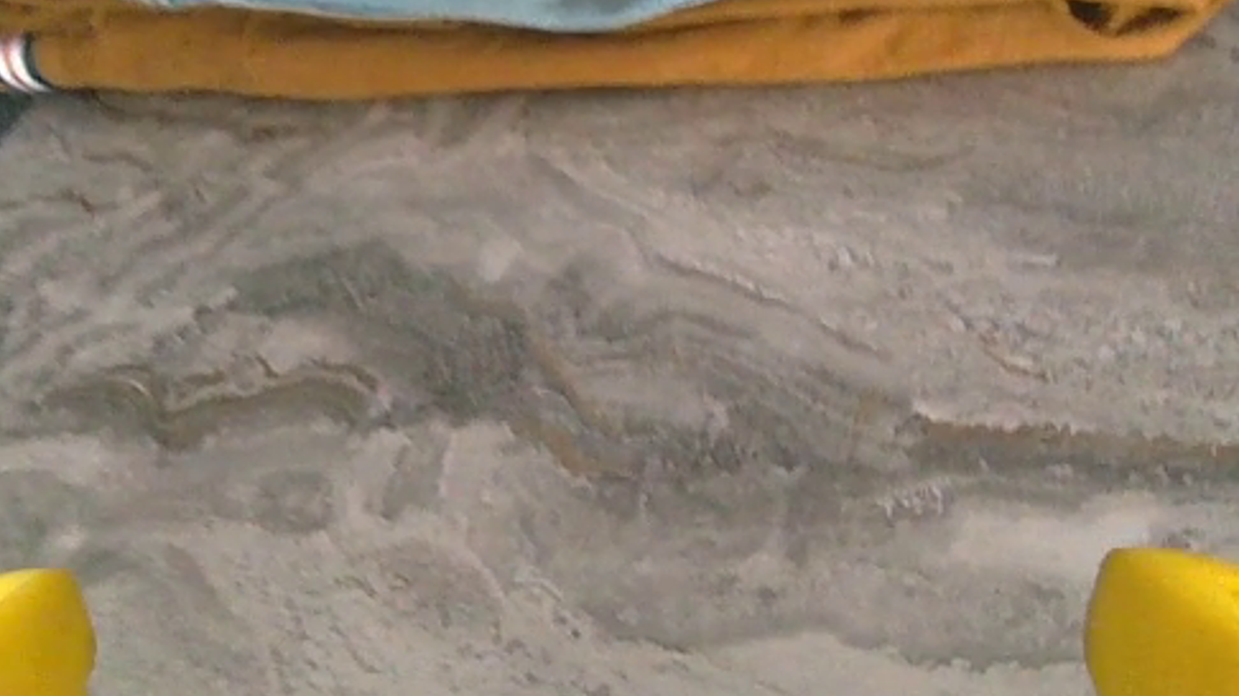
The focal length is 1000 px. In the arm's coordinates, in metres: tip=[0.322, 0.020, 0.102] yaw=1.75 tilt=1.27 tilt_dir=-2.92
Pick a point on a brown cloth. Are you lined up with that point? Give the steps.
Brown cloth: pixel (628, 52)
Spot straight below the gripper: below the image
Error right in the image ≈ 0.006 m
Error up in the image ≈ 0.190 m
Image right, in the arm's axes = (cos(yaw), sin(yaw)) = (cos(1.75), sin(1.75)) = (-0.178, 0.984)
Image up, in the arm's axes = (-sin(yaw), cos(yaw)) = (-0.984, -0.178)
Move = error right · image right + error up · image up = 0.006 · (-0.178, 0.984) + 0.190 · (-0.984, -0.178) = (-0.188, -0.028) m
Goal = tip + move = (0.322, 0.020) + (-0.188, -0.028) = (0.134, -0.008) m
Length of the move = √((-0.188)² + (-0.028)²) = 0.190 m
Lined up (within 0.02 m)? 0.190 ≥ 0.02, so no
